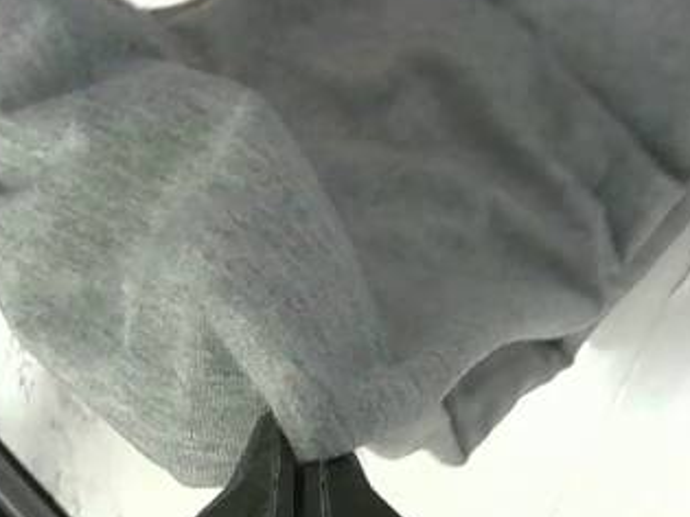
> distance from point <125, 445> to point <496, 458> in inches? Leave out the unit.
8.7
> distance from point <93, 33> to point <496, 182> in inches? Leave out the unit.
4.2
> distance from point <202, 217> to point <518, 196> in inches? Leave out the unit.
4.2
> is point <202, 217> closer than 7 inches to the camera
Yep.
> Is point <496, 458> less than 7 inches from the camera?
Nope.
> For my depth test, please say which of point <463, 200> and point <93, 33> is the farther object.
point <463, 200>
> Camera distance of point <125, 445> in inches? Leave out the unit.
17.2
